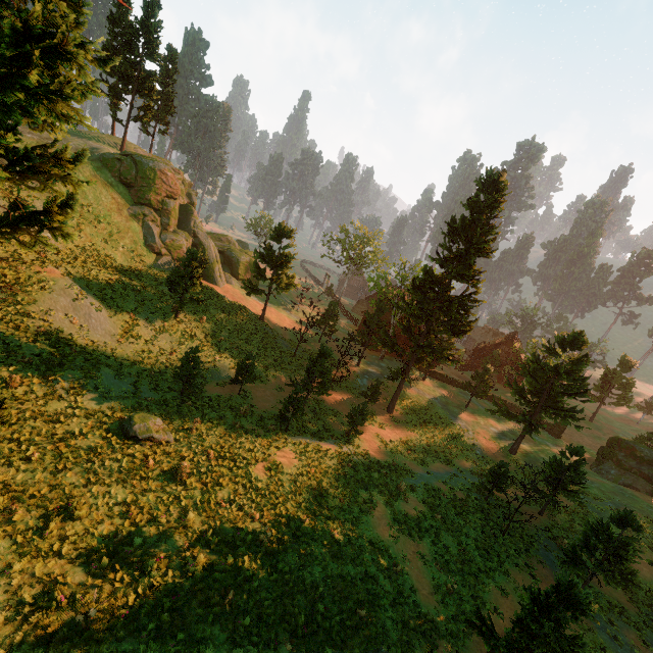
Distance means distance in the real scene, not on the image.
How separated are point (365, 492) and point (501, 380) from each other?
44202 mm

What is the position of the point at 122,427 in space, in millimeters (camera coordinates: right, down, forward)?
(-9415, 4648, 15102)

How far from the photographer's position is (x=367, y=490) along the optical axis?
68.2 feet

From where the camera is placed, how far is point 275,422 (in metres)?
23.7

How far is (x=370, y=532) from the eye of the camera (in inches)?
697

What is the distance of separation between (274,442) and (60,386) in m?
11.7

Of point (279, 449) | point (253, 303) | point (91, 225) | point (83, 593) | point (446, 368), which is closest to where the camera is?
point (83, 593)

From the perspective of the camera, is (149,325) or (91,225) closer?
(149,325)

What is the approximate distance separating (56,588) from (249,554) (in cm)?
573

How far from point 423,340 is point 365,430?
408 inches

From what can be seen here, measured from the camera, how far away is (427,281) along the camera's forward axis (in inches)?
1196

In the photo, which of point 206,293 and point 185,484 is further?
point 206,293

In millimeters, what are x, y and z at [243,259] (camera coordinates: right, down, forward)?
(-12575, -10106, 49375)

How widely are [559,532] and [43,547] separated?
29966 millimetres

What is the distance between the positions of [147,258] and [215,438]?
82.3ft

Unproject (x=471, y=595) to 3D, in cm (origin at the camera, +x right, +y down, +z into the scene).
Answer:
(742, 1372, 1666)

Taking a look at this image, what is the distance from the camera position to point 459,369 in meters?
55.0

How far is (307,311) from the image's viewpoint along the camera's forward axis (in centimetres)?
5541

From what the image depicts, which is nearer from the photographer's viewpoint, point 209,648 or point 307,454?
point 209,648

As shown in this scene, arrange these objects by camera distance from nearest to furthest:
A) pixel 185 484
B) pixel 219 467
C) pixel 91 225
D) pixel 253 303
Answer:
pixel 185 484, pixel 219 467, pixel 91 225, pixel 253 303

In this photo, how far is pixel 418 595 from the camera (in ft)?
50.9

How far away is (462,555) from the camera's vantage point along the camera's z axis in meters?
19.0

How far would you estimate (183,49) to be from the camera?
257ft
